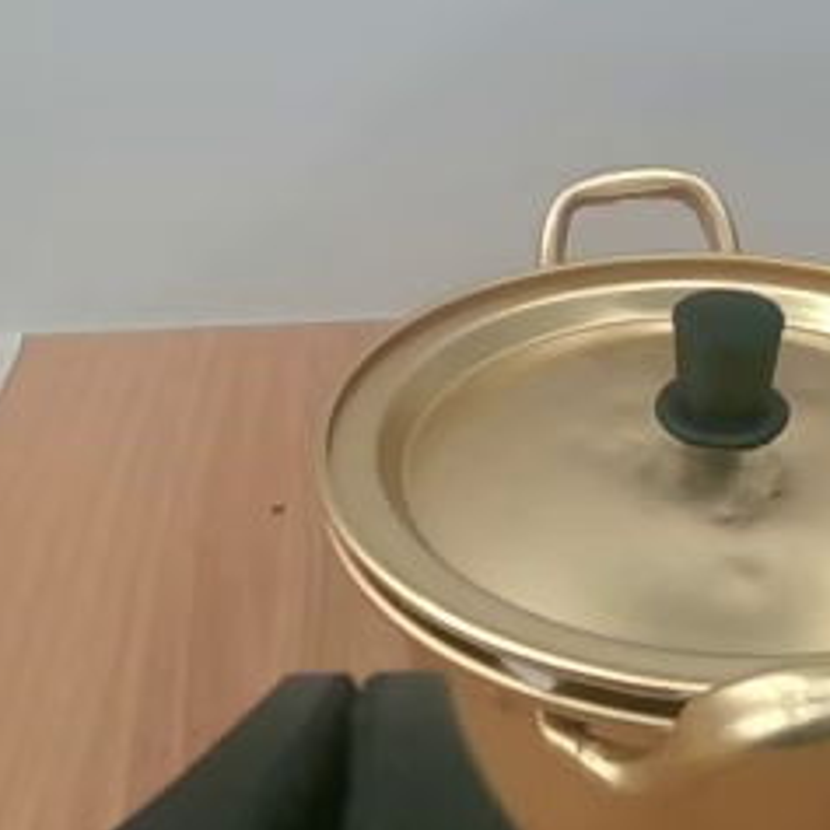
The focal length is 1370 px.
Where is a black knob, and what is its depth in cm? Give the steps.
Pixel: (723, 369)
Edge pixels: (723, 292), (723, 450)
Span in pixels = 450 − 292 = 158 px
Physical span ≈ 3.2 cm
Distance = focal length × physical span / span in pixels = 1370 × 3.2 / 158 = 27.7 cm
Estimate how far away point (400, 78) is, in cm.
44.9
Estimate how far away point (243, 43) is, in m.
0.44
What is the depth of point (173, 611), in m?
0.36
